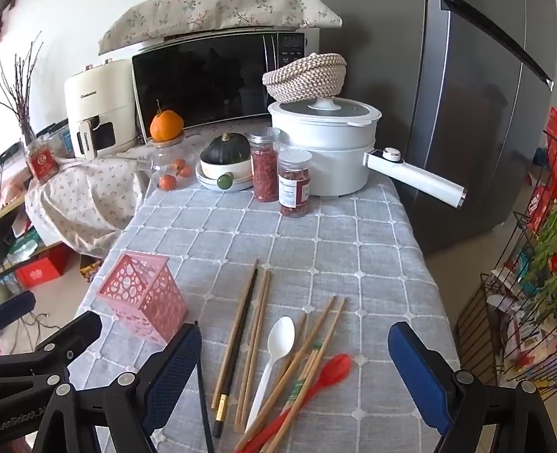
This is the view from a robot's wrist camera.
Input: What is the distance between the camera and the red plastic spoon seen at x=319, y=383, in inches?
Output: The red plastic spoon seen at x=319, y=383 lies at roughly 9.4 in from the camera.
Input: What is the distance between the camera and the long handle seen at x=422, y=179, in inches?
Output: The long handle seen at x=422, y=179 lies at roughly 16.0 in from the camera.
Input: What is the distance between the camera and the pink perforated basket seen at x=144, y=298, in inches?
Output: The pink perforated basket seen at x=144, y=298 lies at roughly 9.2 in from the camera.
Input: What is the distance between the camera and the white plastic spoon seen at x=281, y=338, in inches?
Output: The white plastic spoon seen at x=281, y=338 lies at roughly 11.3 in from the camera.
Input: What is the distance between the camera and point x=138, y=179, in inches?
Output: Point x=138, y=179 lies at roughly 25.0 in from the camera.
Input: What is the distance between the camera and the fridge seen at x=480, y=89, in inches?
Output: The fridge seen at x=480, y=89 lies at roughly 16.4 in from the camera.
